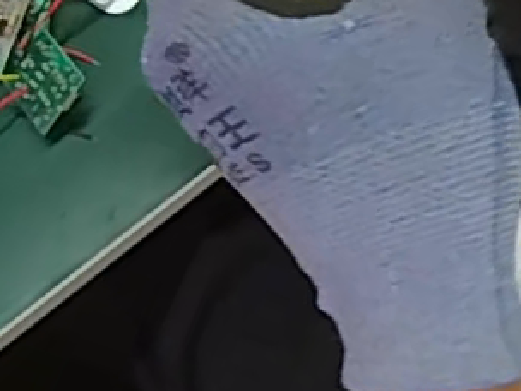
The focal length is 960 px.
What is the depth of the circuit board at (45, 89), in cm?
33.9
